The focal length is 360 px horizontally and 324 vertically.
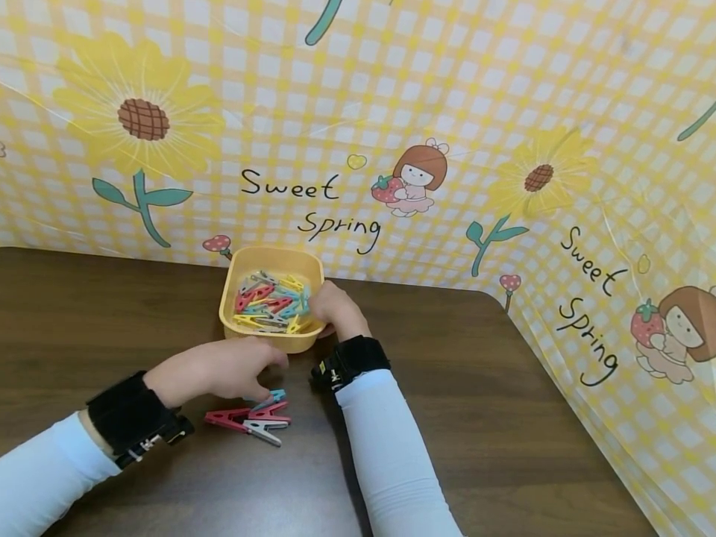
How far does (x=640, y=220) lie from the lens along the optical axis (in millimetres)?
534

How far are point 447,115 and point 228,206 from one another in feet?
1.25

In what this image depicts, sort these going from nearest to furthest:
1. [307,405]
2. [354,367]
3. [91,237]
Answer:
[354,367] < [307,405] < [91,237]

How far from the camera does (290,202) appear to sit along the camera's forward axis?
2.011ft

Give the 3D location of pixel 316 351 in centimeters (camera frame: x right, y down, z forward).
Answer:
(-6.9, 15.2, 59.6)

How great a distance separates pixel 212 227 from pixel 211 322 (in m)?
0.19

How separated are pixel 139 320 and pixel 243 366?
10.75 inches

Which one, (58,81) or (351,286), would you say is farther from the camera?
(351,286)

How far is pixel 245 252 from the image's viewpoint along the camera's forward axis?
678 millimetres

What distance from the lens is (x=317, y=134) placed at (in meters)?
0.53

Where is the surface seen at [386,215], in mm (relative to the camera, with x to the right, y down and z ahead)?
(54, -112, 685)

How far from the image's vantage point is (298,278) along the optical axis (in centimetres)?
72.1

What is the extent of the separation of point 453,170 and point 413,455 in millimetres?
474

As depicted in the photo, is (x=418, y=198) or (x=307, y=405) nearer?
(x=307, y=405)

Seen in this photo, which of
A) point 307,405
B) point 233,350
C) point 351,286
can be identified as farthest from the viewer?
point 351,286

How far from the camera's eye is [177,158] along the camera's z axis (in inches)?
19.98

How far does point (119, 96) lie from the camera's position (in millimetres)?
431

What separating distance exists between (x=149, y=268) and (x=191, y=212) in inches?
6.96

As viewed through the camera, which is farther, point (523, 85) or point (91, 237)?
point (91, 237)

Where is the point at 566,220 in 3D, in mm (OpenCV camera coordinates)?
(390, -100, 686)

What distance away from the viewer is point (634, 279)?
52.9 cm

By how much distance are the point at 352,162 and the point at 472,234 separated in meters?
0.30

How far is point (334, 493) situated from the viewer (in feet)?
1.38
